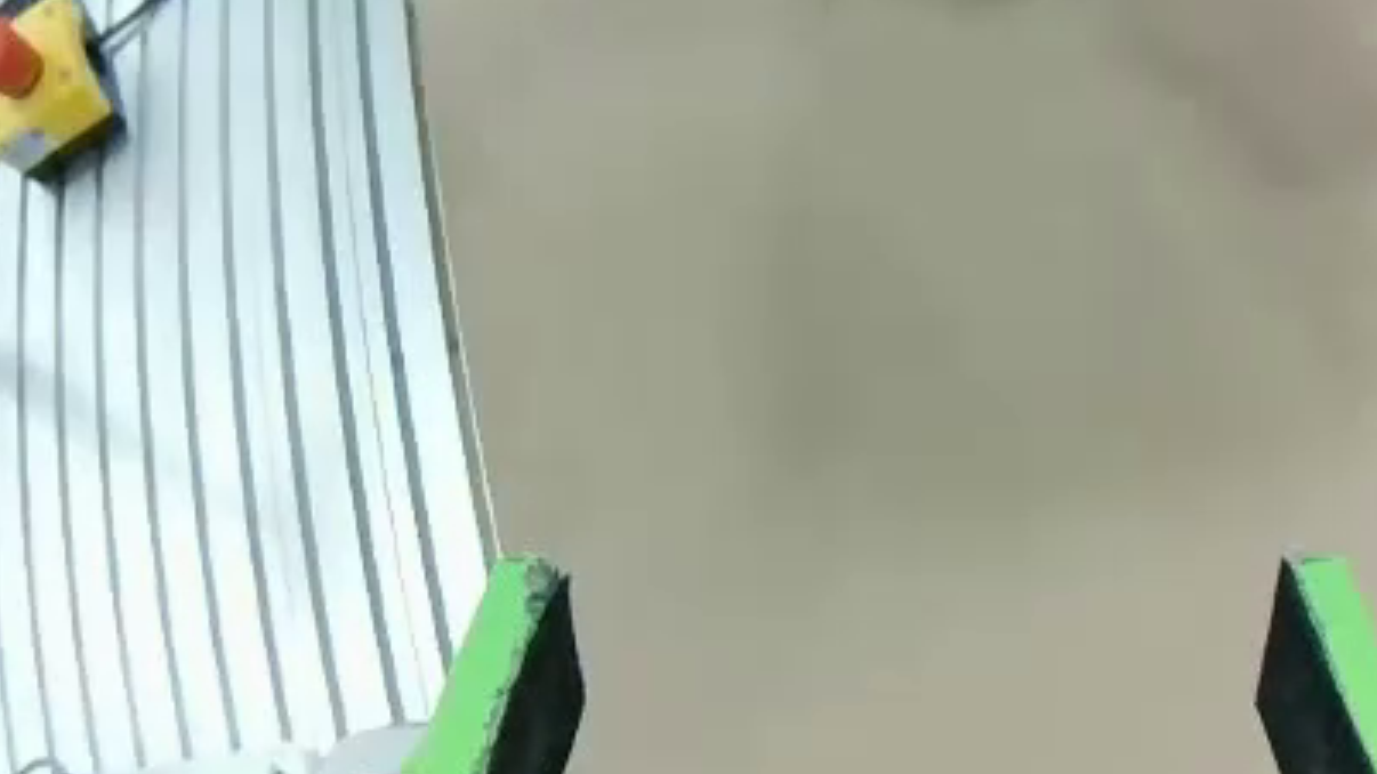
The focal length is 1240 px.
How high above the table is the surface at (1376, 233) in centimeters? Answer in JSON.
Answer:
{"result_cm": 0.0}
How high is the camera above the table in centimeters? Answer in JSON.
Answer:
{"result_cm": 39.5}
